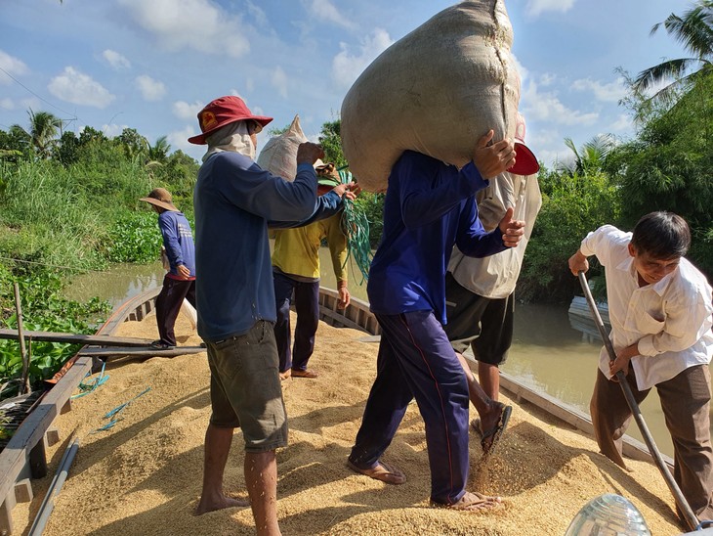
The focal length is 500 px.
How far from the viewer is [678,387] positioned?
2686mm

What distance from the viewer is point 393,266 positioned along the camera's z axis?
6.74 ft

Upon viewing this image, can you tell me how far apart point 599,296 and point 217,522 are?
415 inches

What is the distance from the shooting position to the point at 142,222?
18.6 m

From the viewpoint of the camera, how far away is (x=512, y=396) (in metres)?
4.21

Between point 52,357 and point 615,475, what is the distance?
4956 millimetres

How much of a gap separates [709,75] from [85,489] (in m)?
13.1

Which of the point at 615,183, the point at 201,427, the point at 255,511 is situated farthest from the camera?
the point at 615,183

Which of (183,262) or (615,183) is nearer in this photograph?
(183,262)

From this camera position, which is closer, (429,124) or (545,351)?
(429,124)

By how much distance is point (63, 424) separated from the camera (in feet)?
12.4

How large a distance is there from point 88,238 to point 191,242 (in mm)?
10585

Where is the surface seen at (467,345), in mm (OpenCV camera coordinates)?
(620, 434, 2797)

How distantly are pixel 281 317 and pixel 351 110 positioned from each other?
2.10 meters

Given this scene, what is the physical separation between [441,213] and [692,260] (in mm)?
10271

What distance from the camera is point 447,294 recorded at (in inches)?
107

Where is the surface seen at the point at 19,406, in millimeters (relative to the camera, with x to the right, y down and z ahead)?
(-2509, 1028, 3719)

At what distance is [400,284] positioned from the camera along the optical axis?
202 cm

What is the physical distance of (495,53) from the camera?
1.86m

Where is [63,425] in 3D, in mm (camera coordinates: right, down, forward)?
(-2198, 1185, 3758)

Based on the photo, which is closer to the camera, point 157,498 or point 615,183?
point 157,498

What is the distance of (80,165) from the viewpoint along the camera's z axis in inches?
894

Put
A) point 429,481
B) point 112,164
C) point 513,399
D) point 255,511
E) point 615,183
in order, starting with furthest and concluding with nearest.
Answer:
1. point 112,164
2. point 615,183
3. point 513,399
4. point 429,481
5. point 255,511
